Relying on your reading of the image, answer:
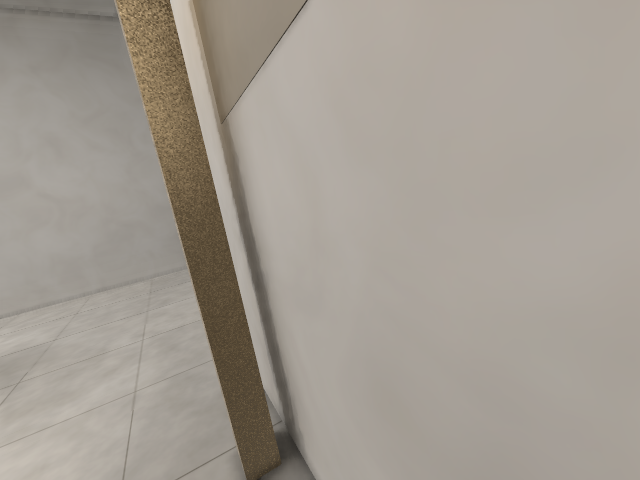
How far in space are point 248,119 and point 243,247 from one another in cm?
41.3

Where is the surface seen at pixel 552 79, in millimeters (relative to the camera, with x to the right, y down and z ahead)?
(114, -79, 144)

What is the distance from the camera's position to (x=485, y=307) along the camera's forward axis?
0.21 meters

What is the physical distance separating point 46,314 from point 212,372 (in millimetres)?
2545

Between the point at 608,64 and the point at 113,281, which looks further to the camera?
the point at 113,281

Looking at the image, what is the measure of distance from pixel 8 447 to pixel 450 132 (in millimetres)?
1784

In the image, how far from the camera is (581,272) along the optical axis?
15.3 centimetres

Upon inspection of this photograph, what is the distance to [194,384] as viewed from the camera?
1.29m

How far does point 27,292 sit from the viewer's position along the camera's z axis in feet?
9.82

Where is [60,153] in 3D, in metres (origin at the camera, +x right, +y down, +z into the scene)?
(-2.671, -0.890, 3.018)

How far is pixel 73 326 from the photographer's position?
2.32m

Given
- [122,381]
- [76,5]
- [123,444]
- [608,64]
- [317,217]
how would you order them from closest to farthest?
[608,64] → [317,217] → [123,444] → [122,381] → [76,5]

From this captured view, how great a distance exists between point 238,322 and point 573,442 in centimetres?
68.3

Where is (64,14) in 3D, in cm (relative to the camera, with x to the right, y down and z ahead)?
(-256.1, -226.0, 293.9)

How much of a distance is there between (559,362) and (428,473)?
0.23 m

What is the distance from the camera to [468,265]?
0.21 m

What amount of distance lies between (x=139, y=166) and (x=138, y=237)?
814 mm

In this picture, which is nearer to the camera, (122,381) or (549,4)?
(549,4)

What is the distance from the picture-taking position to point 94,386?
142.0 cm

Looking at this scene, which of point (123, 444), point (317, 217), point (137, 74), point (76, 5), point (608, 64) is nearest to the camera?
point (608, 64)

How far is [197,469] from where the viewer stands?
2.879 ft

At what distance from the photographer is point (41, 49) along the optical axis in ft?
9.46

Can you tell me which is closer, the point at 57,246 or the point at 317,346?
the point at 317,346
